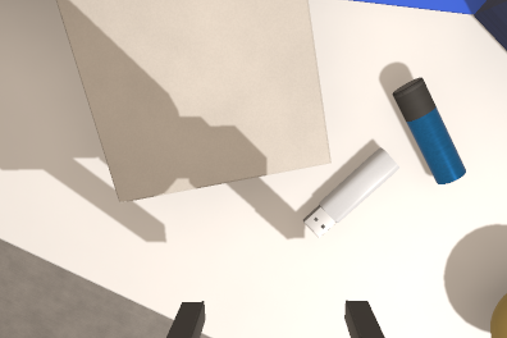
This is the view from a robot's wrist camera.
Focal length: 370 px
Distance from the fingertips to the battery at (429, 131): 11 cm.
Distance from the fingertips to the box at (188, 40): 12 cm.
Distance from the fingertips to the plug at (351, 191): 7 cm.
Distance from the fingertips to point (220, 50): 11 cm.
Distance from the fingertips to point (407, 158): 10 cm.
